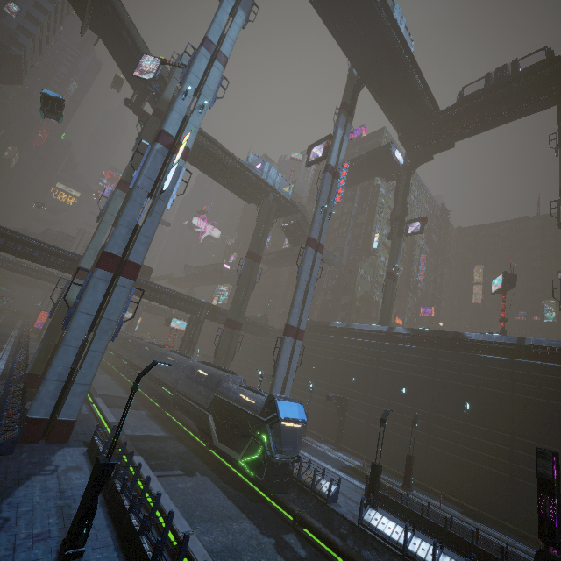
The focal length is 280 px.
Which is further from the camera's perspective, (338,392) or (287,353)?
(338,392)

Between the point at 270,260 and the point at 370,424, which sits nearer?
the point at 370,424

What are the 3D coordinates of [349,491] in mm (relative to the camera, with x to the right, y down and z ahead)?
(4531, 13880, 18469)

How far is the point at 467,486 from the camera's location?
2283 cm

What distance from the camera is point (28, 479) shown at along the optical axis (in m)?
11.0

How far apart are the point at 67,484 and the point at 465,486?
91.2 ft

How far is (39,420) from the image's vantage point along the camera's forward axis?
13.9m

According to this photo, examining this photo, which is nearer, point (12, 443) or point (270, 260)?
point (12, 443)

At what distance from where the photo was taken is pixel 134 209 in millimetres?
17281

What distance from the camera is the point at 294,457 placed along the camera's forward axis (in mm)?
16891

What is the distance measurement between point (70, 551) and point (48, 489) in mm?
4085

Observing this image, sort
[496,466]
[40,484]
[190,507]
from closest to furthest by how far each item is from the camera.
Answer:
[40,484] → [190,507] → [496,466]

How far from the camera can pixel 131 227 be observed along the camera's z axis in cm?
1706

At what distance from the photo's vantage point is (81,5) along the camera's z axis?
1129 inches

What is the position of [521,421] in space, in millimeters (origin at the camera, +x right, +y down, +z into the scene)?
(18912, 11058, 22047)

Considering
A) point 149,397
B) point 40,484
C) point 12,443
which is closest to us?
point 40,484

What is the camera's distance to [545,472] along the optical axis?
11.0 m

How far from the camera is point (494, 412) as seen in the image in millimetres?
23344

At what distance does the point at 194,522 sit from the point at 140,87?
1645 inches

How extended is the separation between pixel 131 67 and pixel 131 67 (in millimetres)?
137

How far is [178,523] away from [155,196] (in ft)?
56.4

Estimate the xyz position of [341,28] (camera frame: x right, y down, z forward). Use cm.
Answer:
(644, -2666, 2967)

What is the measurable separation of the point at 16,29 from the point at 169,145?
59216 mm
